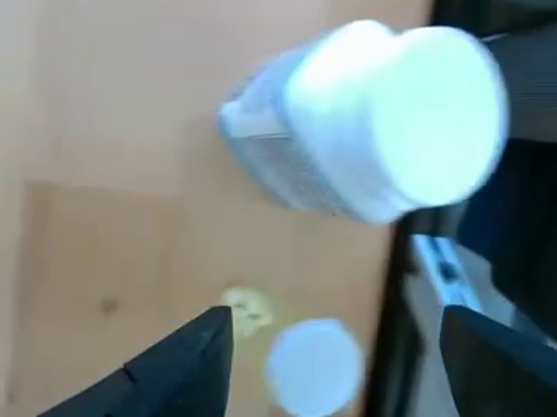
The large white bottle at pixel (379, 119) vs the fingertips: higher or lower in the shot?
higher

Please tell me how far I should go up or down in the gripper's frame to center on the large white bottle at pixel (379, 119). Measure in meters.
up: 0.045 m

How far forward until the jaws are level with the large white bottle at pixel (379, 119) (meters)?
0.010 m

